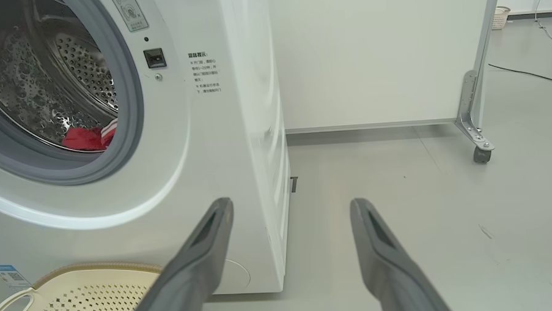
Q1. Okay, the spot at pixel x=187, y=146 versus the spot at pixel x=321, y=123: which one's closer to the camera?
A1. the spot at pixel x=187, y=146

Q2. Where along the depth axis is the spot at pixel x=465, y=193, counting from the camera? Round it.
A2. 0.77 metres

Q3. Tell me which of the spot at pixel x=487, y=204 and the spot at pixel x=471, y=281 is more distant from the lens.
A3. the spot at pixel x=487, y=204

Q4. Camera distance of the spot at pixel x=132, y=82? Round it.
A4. 0.37 metres

